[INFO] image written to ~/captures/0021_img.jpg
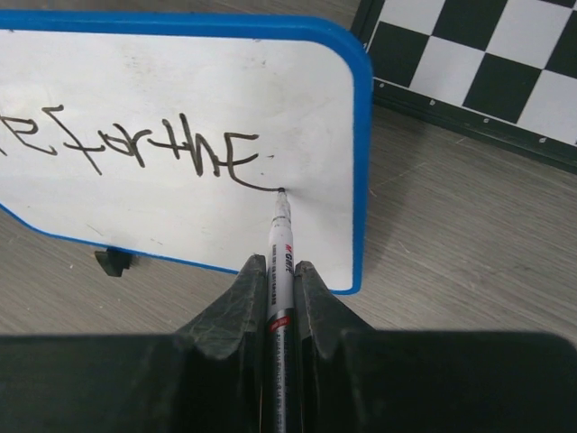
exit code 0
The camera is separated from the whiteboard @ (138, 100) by 17.1 cm.
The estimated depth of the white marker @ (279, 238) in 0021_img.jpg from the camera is 15.2 cm.
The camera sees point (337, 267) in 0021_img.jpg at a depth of 25.4 cm.
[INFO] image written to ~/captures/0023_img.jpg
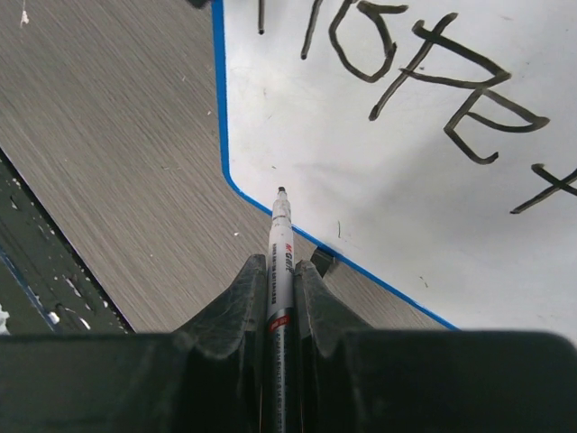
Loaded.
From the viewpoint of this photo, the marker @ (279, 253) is 14.3 cm away.
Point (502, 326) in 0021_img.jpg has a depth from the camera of 28.1 cm.
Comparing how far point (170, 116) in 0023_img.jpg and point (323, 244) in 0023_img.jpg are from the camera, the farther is point (170, 116) in 0023_img.jpg.
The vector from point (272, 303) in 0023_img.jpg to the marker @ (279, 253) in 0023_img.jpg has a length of 2.6 cm.
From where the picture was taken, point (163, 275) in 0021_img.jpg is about 35.4 cm away.
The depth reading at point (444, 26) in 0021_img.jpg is 24.9 cm.
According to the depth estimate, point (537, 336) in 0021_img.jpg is 3.5 cm from the camera.
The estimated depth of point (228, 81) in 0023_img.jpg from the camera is 19.2 cm.
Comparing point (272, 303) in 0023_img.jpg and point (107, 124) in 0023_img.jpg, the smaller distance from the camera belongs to point (272, 303) in 0023_img.jpg.
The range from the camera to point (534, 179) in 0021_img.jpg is 26.5 cm.
